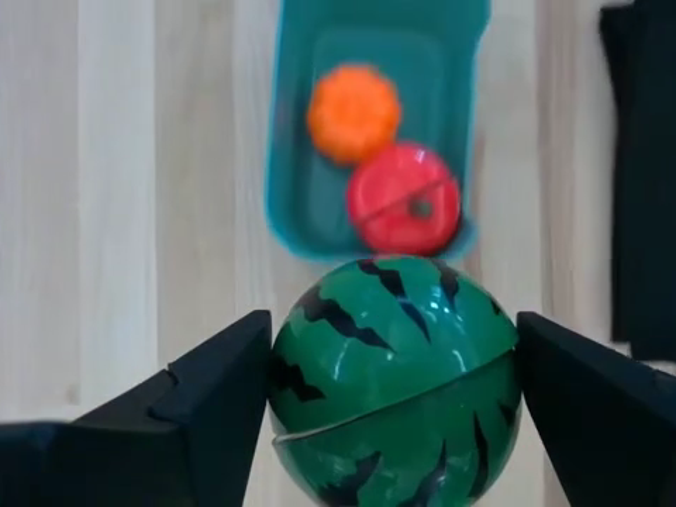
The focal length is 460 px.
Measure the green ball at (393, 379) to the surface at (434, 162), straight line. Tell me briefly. It's about 15.8 centimeters.
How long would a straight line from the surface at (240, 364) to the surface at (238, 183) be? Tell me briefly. Around 20.5 centimeters, point to point.
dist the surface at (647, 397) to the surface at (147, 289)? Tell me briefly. Around 26.1 centimeters, point to point.
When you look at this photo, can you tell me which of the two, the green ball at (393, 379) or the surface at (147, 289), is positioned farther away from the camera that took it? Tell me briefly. Farther: the surface at (147, 289)
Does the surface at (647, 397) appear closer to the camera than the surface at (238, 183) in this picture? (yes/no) Yes
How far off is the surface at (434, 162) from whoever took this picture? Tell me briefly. Depth: 21.7 centimeters.
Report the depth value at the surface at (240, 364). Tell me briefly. Somewhere near 7.9 centimeters.
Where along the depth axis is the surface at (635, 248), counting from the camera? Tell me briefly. It's 25.6 centimeters away.
